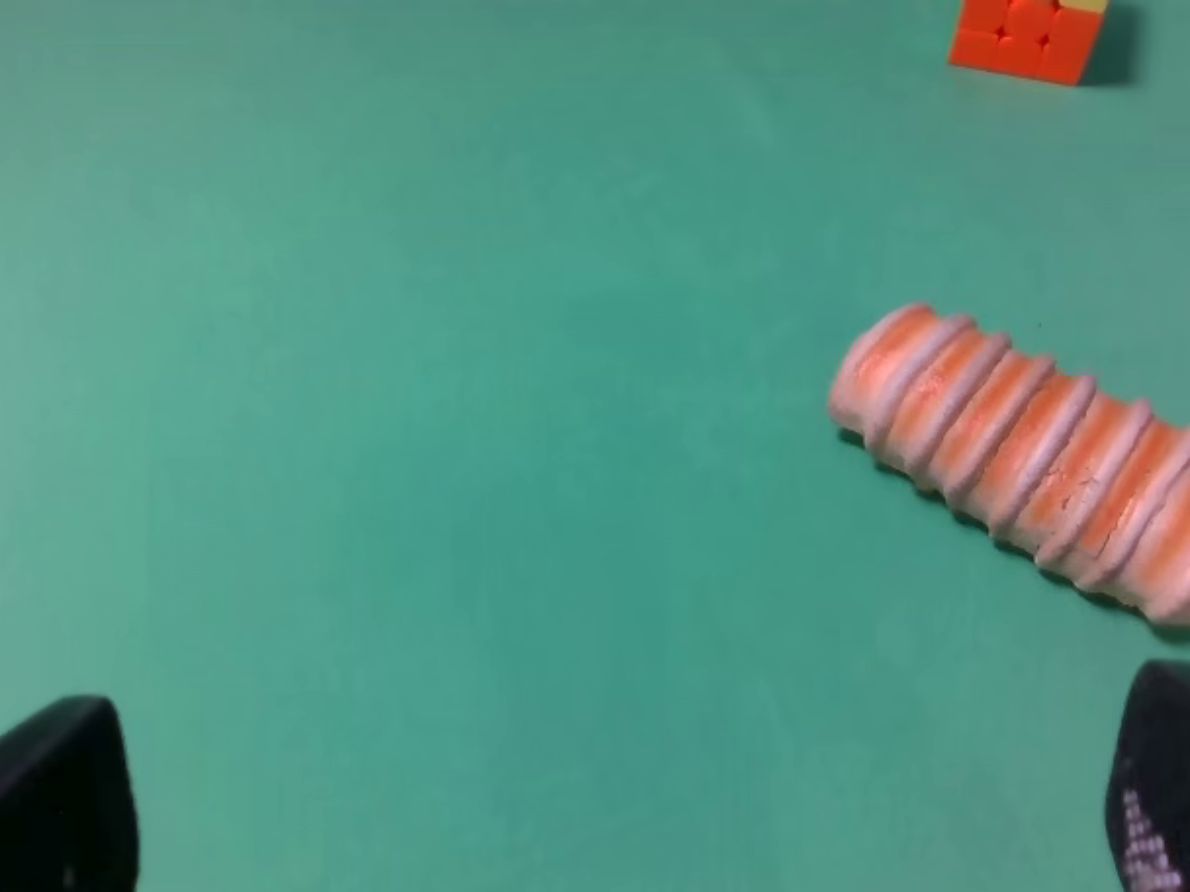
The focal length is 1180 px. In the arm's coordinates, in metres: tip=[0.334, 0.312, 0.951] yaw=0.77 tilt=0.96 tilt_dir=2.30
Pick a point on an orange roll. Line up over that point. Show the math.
Orange roll: pixel (1075, 478)
Where the gripper would land: below the image
Offset right in the image ≈ 0.161 m
Offset up in the image ≈ 0.152 m
Image right, in the arm's axes = (cos(yaw), sin(yaw)) = (cos(0.77), sin(0.77)) = (0.718, 0.696)
Image up, in the arm's axes = (-sin(yaw), cos(yaw)) = (-0.696, 0.718)
Move = offset right × image right + offset up × image up = 0.161 × (0.718, 0.696) + 0.152 × (-0.696, 0.718) = (0.010, 0.221) m
Target = tip + move = (0.334, 0.312) + (0.010, 0.221) = (0.344, 0.533) m
Distance to move = √(0.010² + 0.221²) = 0.221 m
Lined up already (within 0.02 m)? 0.221 ≥ 0.02, so no
